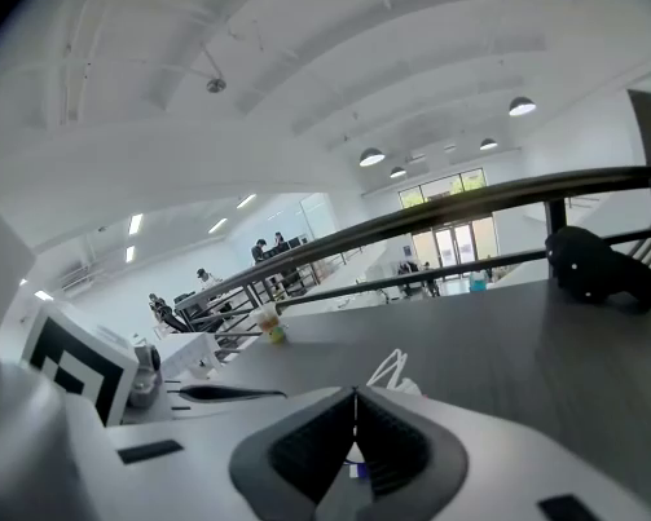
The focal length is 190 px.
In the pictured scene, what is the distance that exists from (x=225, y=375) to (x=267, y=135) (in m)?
4.36

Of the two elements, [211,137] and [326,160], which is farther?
[326,160]

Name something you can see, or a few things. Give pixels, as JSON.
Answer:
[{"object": "black bag", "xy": [602, 272]}]

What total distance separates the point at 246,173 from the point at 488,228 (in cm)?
716.4

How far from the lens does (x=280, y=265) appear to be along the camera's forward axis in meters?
0.91

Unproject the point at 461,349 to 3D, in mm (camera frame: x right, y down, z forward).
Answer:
(250, 162, 284)

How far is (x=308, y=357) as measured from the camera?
479mm

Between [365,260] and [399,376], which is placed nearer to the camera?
[399,376]

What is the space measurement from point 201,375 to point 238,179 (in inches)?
115.71

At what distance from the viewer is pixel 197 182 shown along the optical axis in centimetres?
254.2

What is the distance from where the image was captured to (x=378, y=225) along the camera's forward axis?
626mm

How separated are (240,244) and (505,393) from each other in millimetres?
7118

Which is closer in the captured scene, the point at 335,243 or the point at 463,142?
the point at 335,243

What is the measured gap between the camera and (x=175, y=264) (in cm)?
538.2

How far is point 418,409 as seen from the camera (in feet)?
0.20

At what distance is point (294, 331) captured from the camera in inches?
26.80

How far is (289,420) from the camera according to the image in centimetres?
6.0

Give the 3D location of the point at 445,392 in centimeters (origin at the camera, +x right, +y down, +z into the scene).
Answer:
(17.8, 19.7, 21.8)
